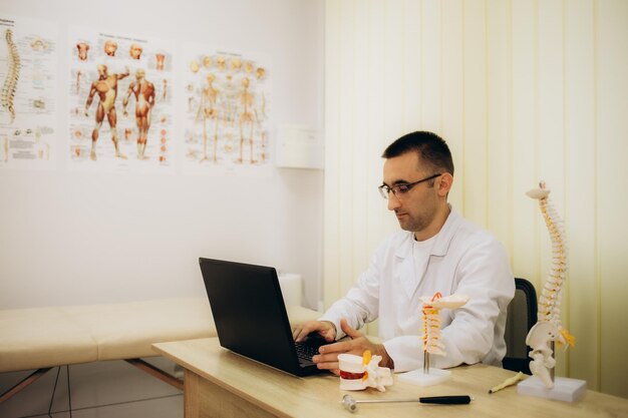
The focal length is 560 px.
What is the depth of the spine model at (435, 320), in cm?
129.6
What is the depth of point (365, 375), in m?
1.215
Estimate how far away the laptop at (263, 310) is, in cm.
139.2
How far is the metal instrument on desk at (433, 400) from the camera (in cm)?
112.5
